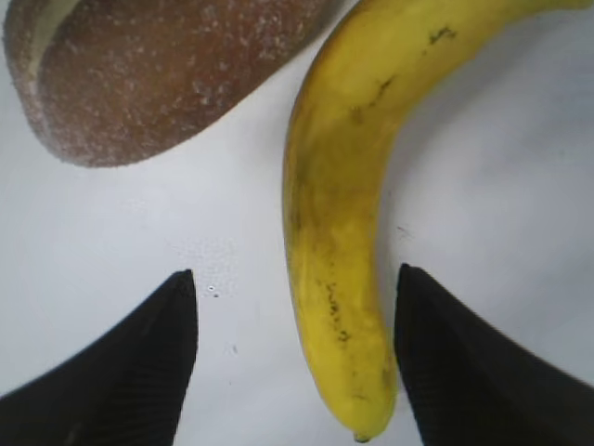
From where this photo was taken, how far away is the bread at (166,65)?
=> 11.3 cm
From where this photo was taken, how far away is pixel (368,272)?
=> 16.2 cm
From where this photo was taken, how far away is the banana at (340,186)?
=> 14.8 cm
From where this photo was taken, how far away is pixel (435,376)?
=> 9.3 cm
From where this photo was taken, how far away is pixel (108,363)?
=> 7.7 cm
